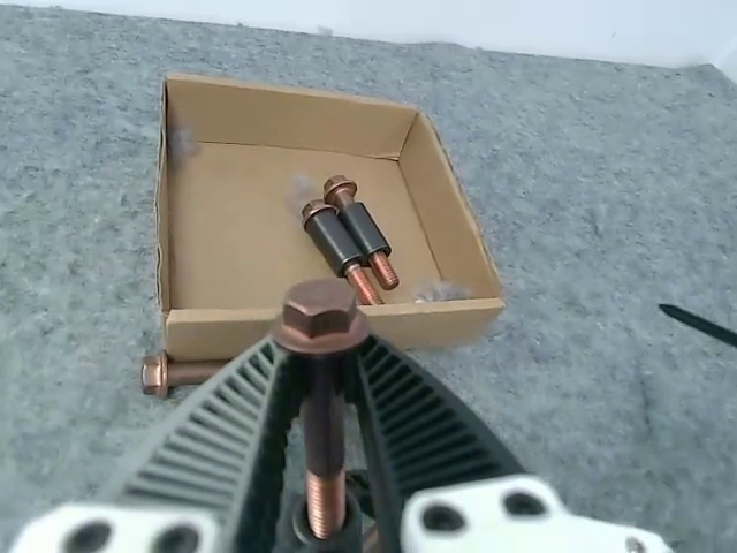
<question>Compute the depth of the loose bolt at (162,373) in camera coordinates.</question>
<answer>20.4 cm</answer>
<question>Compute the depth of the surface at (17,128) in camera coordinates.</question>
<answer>28.6 cm</answer>
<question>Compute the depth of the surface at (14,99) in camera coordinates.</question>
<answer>30.0 cm</answer>
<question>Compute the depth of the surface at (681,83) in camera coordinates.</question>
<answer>58.2 cm</answer>
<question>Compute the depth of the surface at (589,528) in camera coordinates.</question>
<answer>7.0 cm</answer>
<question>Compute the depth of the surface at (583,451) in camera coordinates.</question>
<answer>24.4 cm</answer>
